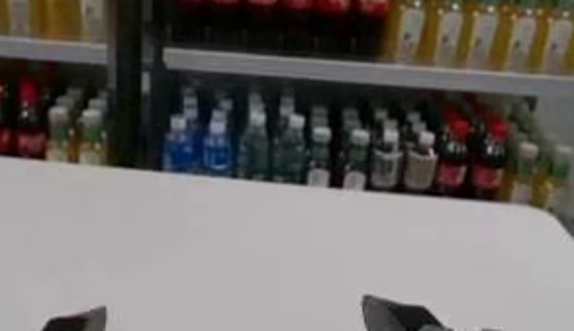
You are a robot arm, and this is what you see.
For this image, is the camera closer to point (151, 8) or not, when compared with point (373, 110)? Write 1 for yes and 0 for no.
Answer:
1
For this image, is the camera closer to point (269, 216) or not, when compared with point (30, 247)? Write 1 for yes and 0 for no.
Answer:
0
Guess how far point (196, 20) is from the lens. Answer in m.
Answer:
1.27
How far into the scene is point (306, 12), counting from the camera? Answer in m.
Answer:
1.27
How far off is point (449, 87) from whoever took this picture? Answer in m.
Answer:
1.30
